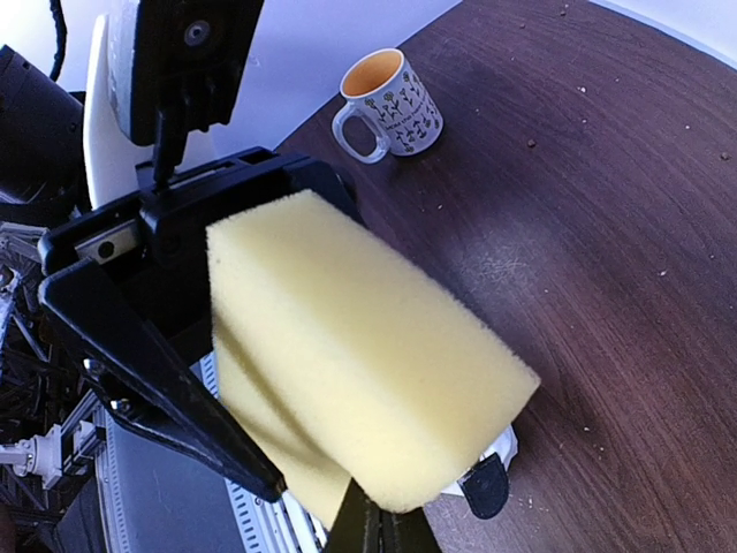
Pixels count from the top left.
Prompt: Can you tell me whether point (264,33) or the sponge seen at (357,345) is closer to the camera?
Response: The sponge seen at (357,345)

Prompt: Along the viewing direction, how far away is point (536,91)? No need to be exact.
Response: 43 centimetres

Prompt: In terms of depth, which comes first from the camera: point (651,206) or point (145,283)?
Response: Point (145,283)

Prompt: I'd like the distance from the camera to point (624,363). No need to be exact.
Response: 27 centimetres

